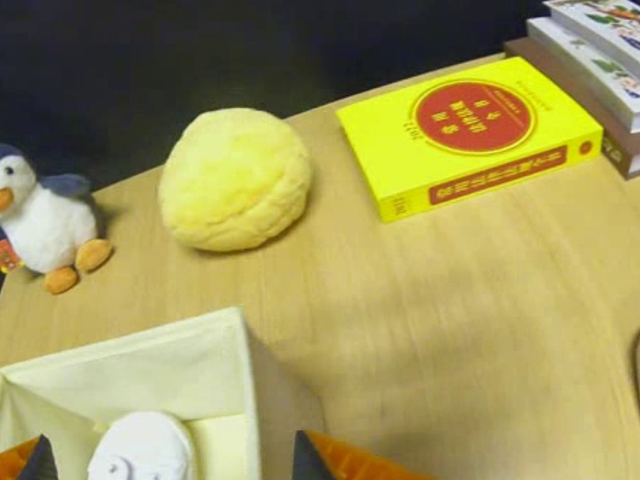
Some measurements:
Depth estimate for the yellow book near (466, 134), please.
18.7 in
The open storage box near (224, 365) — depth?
10.8 in
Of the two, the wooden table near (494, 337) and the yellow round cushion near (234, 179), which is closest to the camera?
the wooden table
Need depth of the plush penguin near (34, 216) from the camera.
18.9 in
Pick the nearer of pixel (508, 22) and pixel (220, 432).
pixel (220, 432)
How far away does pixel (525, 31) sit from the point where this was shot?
24.6 in
